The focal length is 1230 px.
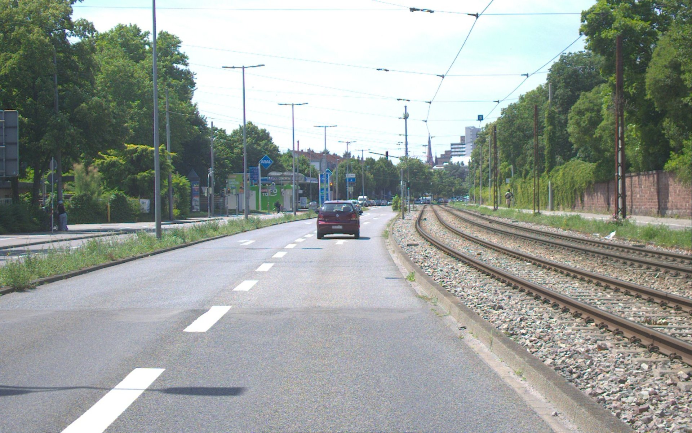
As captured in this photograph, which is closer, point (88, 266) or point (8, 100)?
point (88, 266)

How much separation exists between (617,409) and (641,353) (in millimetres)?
2736

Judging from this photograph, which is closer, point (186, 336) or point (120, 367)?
point (120, 367)

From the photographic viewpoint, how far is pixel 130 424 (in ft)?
28.2

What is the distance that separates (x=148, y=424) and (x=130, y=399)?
0.94 metres

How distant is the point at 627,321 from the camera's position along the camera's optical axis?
47.4 ft

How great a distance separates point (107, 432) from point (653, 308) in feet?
33.0

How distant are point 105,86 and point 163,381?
6640 cm

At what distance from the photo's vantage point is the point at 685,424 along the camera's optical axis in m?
7.77

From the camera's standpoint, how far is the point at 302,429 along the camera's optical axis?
834cm

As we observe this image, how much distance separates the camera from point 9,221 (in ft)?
205

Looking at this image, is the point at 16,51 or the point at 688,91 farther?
the point at 16,51

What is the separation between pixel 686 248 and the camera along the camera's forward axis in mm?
31945

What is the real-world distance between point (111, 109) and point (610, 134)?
94.8 feet

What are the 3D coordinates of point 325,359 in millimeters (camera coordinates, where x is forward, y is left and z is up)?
(11936, 170, -1411)

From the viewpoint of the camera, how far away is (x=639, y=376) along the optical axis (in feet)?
32.0

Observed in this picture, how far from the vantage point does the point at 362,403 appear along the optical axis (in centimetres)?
937

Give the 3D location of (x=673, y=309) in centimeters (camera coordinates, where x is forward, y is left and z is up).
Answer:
(1564, -418, -123)

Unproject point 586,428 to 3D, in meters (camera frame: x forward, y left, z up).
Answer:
(7.89, -1.55, -1.37)

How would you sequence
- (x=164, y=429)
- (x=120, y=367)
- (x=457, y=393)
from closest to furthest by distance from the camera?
(x=164, y=429) < (x=457, y=393) < (x=120, y=367)

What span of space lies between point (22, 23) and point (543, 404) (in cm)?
6650

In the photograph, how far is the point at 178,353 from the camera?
1219 centimetres

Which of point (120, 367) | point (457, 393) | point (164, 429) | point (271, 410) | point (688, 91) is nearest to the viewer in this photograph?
point (164, 429)
